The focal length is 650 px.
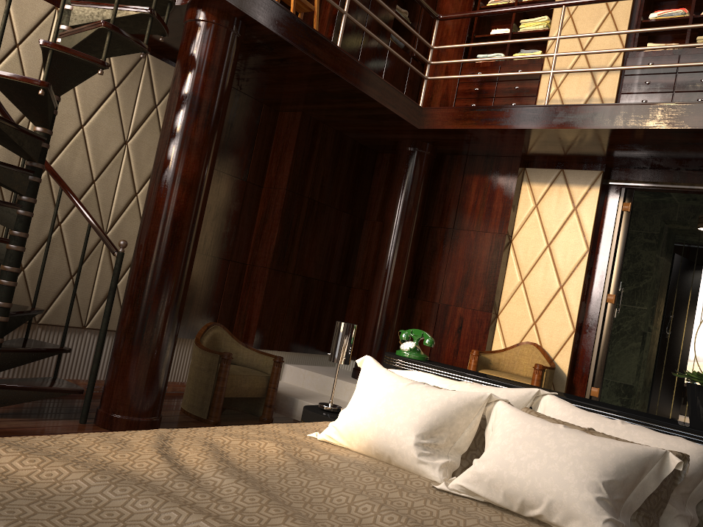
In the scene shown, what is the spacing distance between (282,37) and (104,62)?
108 centimetres

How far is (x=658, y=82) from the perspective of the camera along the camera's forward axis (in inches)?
183

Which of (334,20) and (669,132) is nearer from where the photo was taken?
(669,132)

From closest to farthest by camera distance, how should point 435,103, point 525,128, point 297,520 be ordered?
1. point 297,520
2. point 525,128
3. point 435,103

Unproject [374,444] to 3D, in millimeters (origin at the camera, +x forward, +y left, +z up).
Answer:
(2005, -70, -556)

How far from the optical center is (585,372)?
184 inches

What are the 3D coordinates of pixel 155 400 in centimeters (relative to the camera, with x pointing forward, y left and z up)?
(334, 100, -70)

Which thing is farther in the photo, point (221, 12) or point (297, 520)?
point (221, 12)

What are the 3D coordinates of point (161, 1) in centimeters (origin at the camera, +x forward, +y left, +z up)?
(326, 95, 131)

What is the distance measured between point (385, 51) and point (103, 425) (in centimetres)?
365

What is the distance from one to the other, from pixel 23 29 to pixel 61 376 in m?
1.99

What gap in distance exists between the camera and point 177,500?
1333mm

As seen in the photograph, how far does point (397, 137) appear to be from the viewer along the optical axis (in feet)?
16.9

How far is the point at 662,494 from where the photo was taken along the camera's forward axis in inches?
70.0

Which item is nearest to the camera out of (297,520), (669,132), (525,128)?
(297,520)

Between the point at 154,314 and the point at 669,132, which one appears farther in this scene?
the point at 669,132

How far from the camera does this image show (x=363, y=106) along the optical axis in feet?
14.8

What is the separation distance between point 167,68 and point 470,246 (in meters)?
2.56

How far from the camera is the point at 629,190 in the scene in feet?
15.6

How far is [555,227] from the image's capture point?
4839 mm

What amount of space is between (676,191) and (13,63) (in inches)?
167

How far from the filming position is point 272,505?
140 centimetres

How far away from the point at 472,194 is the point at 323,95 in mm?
1491
